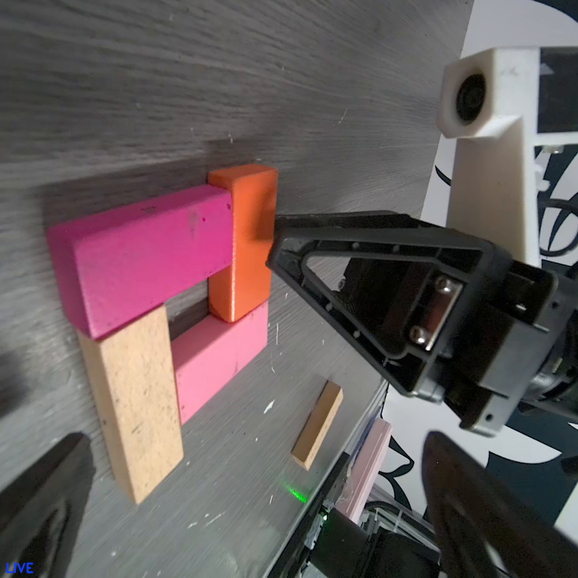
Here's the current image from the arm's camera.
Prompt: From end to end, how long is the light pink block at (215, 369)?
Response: 57mm

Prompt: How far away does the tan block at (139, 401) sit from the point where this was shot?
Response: 119mm

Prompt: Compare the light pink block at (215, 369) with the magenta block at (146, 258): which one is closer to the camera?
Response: The magenta block

